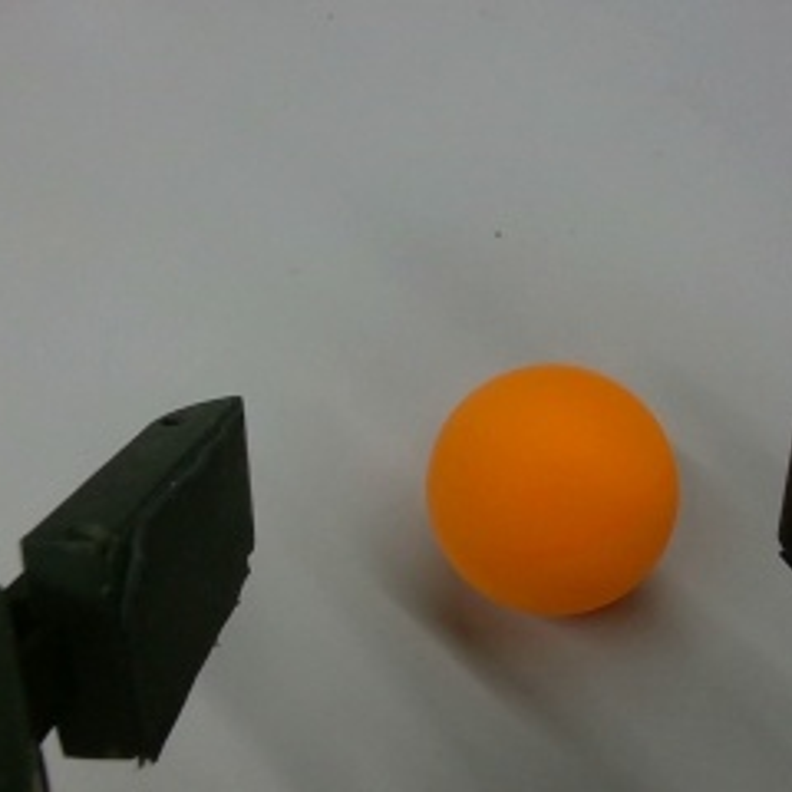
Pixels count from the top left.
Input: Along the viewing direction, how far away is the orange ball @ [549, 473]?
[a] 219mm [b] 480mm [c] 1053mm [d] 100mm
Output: [d] 100mm
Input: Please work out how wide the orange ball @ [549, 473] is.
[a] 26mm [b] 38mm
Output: [b] 38mm
